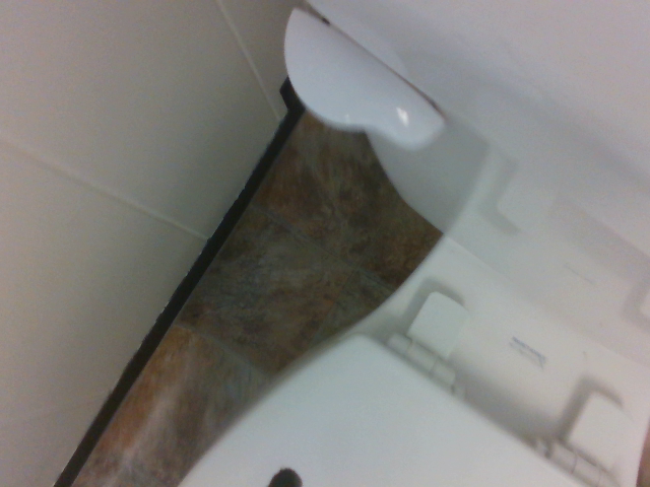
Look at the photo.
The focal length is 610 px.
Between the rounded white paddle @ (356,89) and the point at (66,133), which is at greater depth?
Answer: point at (66,133)
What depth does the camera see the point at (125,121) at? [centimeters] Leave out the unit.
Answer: 47.5
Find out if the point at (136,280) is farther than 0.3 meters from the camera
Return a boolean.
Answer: true
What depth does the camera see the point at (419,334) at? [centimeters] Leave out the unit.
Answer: 48.6
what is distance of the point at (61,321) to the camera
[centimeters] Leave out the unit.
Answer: 54.7
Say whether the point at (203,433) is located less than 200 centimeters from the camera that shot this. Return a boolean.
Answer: true
